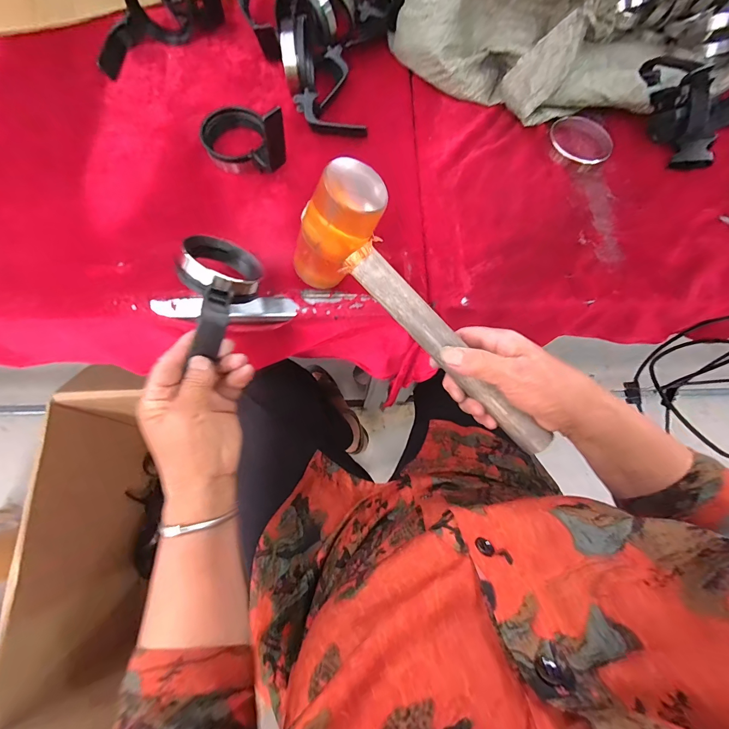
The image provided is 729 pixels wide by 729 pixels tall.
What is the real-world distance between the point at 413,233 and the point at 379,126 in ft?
0.51

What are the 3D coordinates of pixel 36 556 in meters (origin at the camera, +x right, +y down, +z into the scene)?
(-0.576, 0.337, 0.603)

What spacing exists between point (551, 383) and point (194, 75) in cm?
53.7

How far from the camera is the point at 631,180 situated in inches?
15.06

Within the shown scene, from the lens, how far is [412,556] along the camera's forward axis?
0.755ft

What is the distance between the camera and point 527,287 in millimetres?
340

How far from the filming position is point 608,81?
0.38 meters

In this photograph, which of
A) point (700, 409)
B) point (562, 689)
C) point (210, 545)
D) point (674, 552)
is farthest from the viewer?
point (700, 409)

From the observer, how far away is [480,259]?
347 mm

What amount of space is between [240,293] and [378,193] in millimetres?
152

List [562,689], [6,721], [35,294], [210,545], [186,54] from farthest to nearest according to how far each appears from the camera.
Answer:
[6,721], [186,54], [35,294], [210,545], [562,689]

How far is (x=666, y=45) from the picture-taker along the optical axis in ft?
1.46

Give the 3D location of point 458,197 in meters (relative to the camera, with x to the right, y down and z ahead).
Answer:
(0.103, -0.183, 0.376)

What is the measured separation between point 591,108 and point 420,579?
1.739 ft

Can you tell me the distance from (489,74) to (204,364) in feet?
1.52

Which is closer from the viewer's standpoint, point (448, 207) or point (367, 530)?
point (367, 530)

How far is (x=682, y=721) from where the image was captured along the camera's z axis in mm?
143

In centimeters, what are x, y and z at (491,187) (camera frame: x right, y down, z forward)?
(13.9, -19.2, 37.4)

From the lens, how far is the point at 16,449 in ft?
3.42

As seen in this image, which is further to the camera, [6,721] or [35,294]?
[6,721]

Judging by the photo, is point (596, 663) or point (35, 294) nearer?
point (596, 663)

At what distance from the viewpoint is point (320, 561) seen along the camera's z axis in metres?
0.36

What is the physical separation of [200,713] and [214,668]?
23 mm
